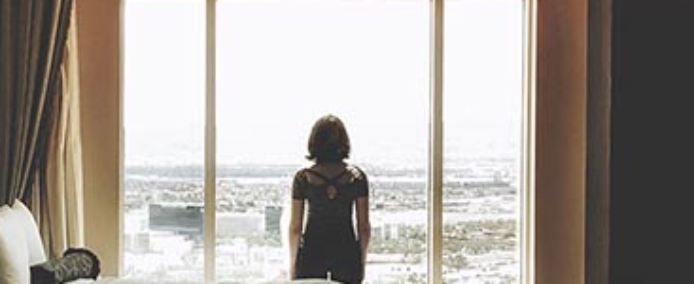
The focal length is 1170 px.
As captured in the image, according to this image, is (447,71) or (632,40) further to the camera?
(447,71)

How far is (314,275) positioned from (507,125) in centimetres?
160

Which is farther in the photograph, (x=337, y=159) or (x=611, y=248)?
(x=337, y=159)

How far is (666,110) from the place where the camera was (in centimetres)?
157

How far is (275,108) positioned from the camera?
6.83m

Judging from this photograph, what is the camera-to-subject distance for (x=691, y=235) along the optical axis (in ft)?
5.17

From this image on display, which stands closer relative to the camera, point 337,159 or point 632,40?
point 632,40

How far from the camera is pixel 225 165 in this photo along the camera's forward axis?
22.3 feet

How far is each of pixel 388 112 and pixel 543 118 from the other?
88 cm

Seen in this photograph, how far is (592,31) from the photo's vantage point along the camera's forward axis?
5.36 ft

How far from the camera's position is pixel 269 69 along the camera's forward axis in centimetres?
682

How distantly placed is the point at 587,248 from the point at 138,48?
5.29 meters

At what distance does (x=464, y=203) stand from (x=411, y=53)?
0.93 m

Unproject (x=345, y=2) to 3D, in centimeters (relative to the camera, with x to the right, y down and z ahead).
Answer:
(-1, -81, 685)

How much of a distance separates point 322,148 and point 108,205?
138cm

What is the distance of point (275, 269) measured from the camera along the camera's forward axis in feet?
22.4

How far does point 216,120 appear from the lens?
6.78 metres

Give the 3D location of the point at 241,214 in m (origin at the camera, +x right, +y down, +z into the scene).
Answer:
(-0.62, 0.43, 6.83)

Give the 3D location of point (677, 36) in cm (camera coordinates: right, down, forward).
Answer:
(43, -14, 157)

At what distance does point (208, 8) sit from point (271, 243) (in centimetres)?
141

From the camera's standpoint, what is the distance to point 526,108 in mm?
6884
